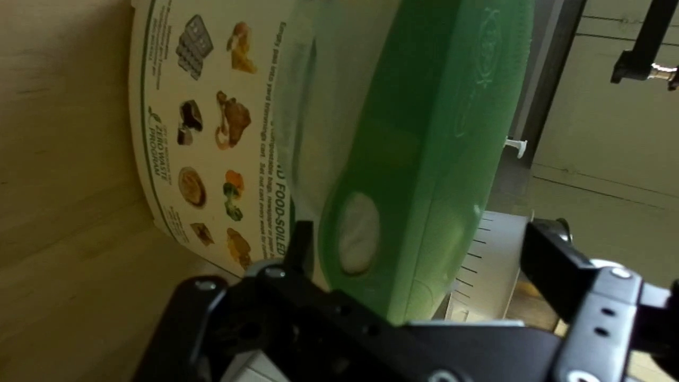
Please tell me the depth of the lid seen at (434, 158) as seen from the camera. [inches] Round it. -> Around 6 inches
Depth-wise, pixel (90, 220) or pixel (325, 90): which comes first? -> Pixel (325, 90)
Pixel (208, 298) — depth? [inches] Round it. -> Around 4 inches
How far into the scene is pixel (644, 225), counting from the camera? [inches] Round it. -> Around 45 inches
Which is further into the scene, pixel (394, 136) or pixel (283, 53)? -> Pixel (283, 53)
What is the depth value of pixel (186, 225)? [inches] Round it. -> Around 11 inches
